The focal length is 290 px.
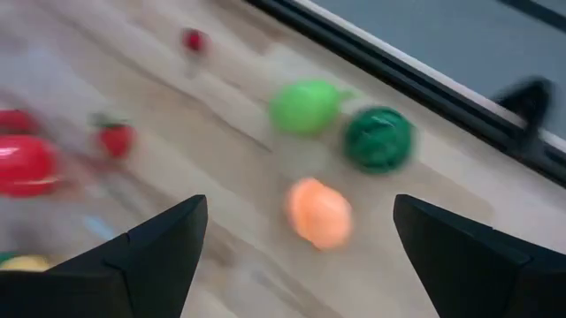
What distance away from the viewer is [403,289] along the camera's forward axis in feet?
0.847

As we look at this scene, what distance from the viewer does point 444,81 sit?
11.35 inches

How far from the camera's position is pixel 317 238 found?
24.2cm

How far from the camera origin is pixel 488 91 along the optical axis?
1.188 m

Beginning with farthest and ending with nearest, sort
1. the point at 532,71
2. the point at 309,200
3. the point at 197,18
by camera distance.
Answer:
the point at 532,71 > the point at 197,18 > the point at 309,200

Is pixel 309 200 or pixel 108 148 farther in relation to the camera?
pixel 108 148

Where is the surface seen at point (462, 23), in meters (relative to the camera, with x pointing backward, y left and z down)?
(-1.266, -0.802, -0.599)

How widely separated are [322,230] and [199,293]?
0.132m

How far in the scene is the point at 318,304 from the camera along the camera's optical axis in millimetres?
260

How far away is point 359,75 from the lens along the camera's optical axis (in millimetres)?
306

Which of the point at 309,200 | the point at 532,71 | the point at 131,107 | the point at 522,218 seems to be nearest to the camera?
the point at 309,200

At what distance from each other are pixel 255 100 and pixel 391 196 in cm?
16.9

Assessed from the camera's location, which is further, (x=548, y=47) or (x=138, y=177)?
(x=548, y=47)

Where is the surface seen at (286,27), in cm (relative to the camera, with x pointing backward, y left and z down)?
(-32.4, -0.5, -14.7)

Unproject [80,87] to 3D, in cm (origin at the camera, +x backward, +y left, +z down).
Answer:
(-32.4, 22.8, -8.1)

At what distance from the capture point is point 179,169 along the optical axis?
0.969ft

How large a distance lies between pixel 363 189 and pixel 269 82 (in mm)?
149

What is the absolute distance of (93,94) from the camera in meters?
0.320

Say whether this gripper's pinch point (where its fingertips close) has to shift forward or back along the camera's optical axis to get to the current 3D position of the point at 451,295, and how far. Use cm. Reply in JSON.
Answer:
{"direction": "back", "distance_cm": 3.0}

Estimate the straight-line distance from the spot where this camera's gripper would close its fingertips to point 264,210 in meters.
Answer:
0.177

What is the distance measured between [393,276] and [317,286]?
69 millimetres

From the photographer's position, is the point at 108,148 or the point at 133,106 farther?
the point at 133,106

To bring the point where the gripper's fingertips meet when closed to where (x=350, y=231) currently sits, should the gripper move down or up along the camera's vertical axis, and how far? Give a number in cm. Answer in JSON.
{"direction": "down", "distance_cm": 5.1}

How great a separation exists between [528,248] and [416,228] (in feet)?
0.101

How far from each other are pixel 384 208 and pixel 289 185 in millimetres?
93

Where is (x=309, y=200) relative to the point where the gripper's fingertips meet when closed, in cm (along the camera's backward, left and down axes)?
(-13.4, -1.3, 1.7)

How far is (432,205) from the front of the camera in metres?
0.095
